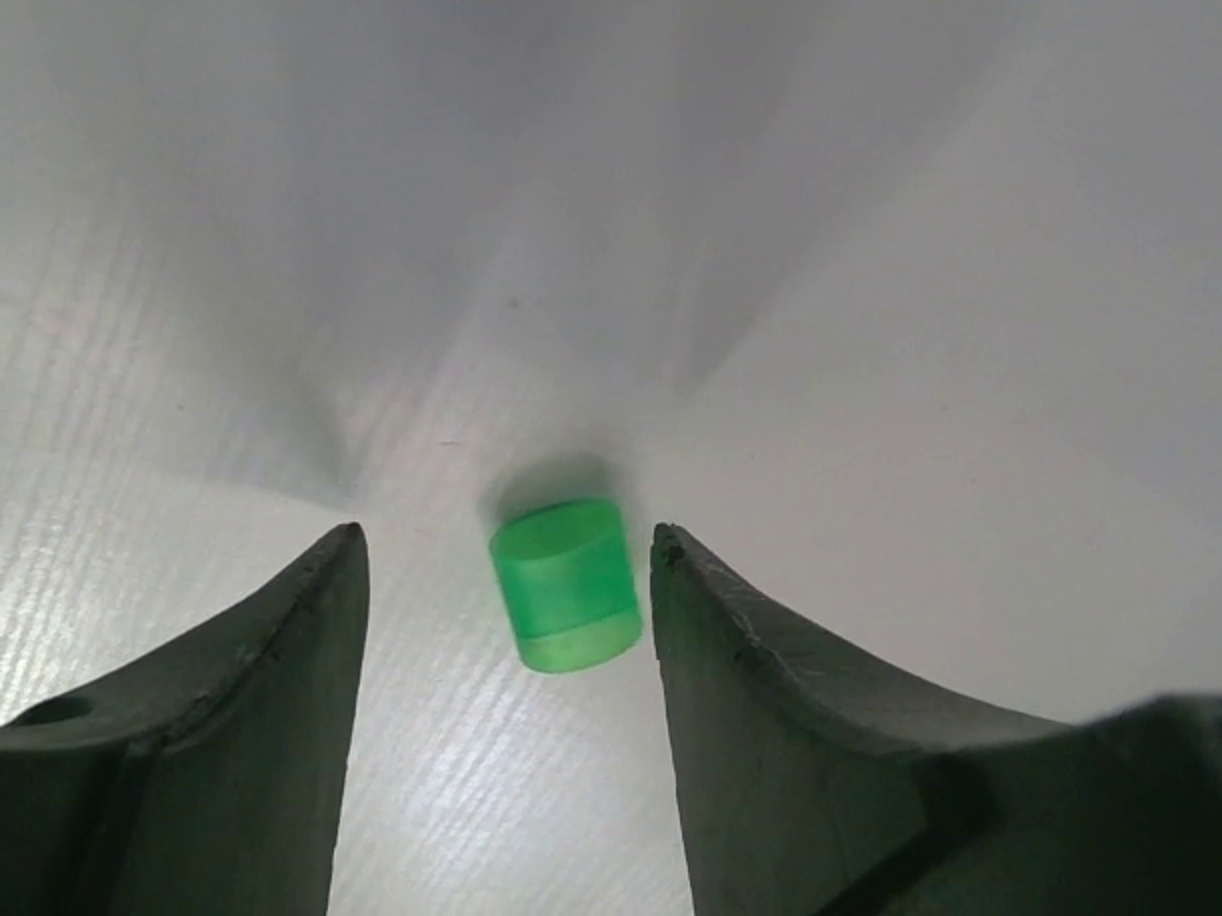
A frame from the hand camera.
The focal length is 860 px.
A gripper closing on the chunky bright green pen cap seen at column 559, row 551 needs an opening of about 24 millimeters.
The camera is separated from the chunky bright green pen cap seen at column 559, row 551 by 159 millimeters.
